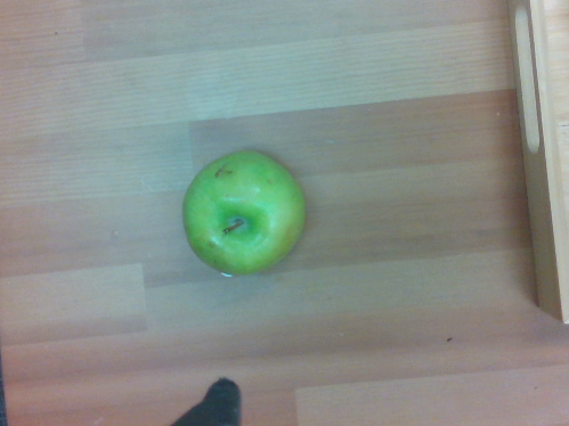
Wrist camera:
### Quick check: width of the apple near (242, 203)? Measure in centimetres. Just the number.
6.7

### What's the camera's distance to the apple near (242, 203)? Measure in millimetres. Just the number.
360

